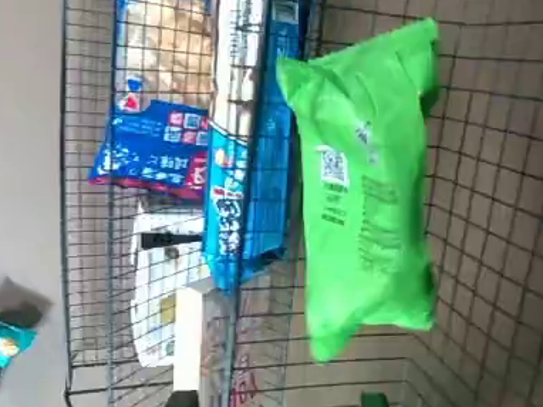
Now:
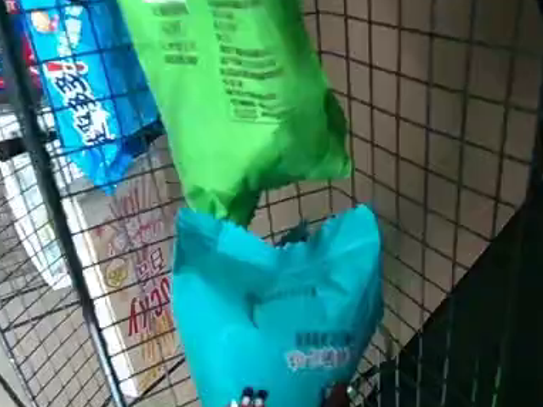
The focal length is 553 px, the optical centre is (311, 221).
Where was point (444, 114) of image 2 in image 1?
[526, 300]
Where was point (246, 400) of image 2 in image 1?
moved
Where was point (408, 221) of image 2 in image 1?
[473, 394]
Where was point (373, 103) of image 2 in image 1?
[460, 274]
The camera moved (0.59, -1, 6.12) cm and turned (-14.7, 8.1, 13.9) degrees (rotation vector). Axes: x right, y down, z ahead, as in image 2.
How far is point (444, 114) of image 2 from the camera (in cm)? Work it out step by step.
In image 1: (526, 300)
Lens distortion: small
With the camera's turn undone = (526, 300) rotated by (14.7, -8.1, -13.9) degrees = (437, 115)
Disparity in x = 437 - 444 = -7 px, too small to triangulate
Depth by eye ≈ 73.0 cm
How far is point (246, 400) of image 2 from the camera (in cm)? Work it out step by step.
In image 1: it moved, so can't triangulate
Depth by eye ≈ 11.4 cm
